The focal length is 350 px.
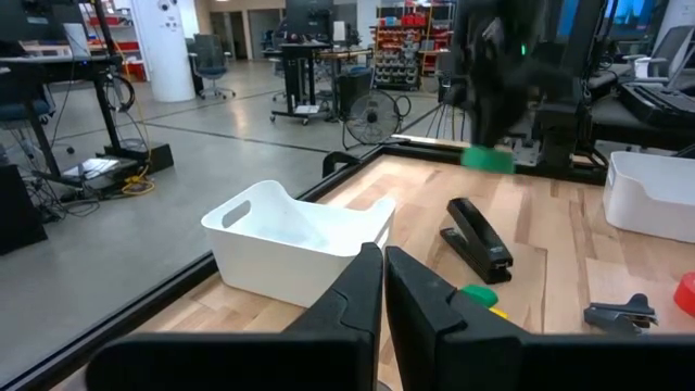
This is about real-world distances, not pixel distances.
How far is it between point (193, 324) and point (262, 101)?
5.28 m

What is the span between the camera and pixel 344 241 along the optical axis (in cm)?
46.4

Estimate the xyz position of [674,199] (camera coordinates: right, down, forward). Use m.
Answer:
(0.523, 0.002, 0.561)

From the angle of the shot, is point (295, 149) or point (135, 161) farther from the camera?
point (295, 149)

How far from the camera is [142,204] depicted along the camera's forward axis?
98.24 inches

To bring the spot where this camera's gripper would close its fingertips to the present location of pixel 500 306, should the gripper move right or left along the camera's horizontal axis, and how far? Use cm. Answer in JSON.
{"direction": "right", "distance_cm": 14.9}

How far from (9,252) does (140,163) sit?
1196 millimetres

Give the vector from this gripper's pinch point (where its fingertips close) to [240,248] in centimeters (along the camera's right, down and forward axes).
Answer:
(-12.4, 3.3, 25.4)

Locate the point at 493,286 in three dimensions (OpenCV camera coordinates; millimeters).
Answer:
(164, 101, 402)

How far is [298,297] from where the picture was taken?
0.37 m

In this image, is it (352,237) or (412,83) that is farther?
(412,83)

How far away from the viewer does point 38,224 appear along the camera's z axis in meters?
2.06

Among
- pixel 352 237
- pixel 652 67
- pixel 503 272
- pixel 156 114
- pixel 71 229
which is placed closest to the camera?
pixel 503 272

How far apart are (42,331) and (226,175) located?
172.2cm

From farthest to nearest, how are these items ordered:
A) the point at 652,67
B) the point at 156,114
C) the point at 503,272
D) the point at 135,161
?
the point at 156,114, the point at 652,67, the point at 135,161, the point at 503,272

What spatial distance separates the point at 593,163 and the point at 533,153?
0.358ft

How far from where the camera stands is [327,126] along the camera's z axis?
4.21 metres

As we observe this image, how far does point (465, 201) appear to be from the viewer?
0.48 meters

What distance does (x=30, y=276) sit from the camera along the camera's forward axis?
5.812ft

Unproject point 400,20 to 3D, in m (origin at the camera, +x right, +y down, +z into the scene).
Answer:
(0.684, -2.458, 4.824)

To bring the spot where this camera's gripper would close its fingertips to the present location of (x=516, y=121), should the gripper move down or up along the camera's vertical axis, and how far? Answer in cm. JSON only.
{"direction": "up", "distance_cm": 11.4}

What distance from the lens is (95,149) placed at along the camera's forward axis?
11.066ft

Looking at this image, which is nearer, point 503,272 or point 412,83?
point 503,272

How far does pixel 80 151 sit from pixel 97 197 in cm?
105.9

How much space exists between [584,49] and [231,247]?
2.170 ft

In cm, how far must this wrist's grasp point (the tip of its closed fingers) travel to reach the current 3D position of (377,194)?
52.4

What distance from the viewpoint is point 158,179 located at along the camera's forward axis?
2.91 metres
